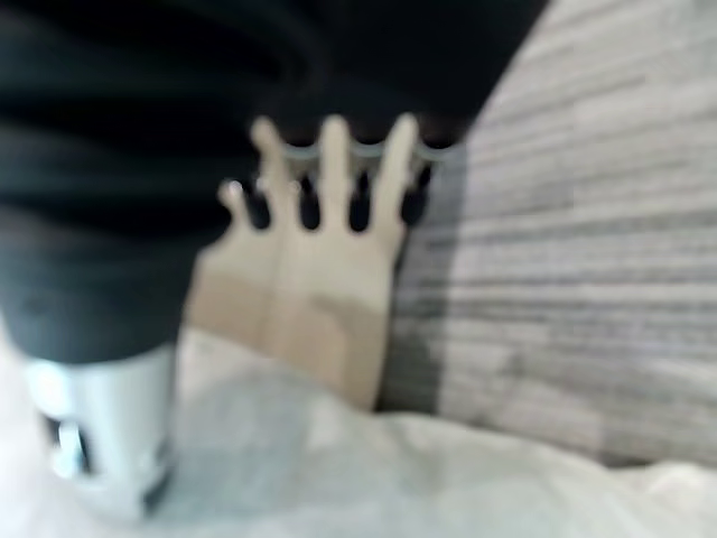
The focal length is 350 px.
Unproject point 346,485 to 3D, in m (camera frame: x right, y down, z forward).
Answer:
(0.002, 0.085, 0.151)

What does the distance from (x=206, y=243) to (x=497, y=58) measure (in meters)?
0.075

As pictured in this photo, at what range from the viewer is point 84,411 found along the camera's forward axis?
94 millimetres

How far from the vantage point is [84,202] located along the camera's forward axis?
61mm

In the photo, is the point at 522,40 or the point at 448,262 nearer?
the point at 522,40

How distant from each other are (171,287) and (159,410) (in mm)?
56

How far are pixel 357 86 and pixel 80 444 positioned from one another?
12.7 centimetres

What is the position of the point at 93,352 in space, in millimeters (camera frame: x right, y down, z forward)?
(-57, 15, 81)

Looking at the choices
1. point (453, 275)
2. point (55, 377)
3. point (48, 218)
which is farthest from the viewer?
point (453, 275)

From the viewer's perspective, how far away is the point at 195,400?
168 millimetres

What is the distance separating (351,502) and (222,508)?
0.051m

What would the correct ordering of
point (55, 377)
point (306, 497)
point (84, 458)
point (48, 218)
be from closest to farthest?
point (48, 218), point (55, 377), point (84, 458), point (306, 497)

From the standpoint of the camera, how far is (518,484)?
6.64 inches

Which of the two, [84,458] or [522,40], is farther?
[84,458]

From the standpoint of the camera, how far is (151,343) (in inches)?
3.56

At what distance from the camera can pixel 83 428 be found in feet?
0.336

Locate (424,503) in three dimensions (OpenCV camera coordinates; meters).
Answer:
(0.035, 0.093, 0.152)

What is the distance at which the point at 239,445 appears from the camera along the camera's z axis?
15.6 cm

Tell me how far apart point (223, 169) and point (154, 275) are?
27 mm

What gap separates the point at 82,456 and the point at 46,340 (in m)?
0.056

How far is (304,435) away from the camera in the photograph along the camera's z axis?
6.52 inches

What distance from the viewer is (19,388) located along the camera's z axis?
14.4 cm

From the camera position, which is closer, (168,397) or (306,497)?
(168,397)
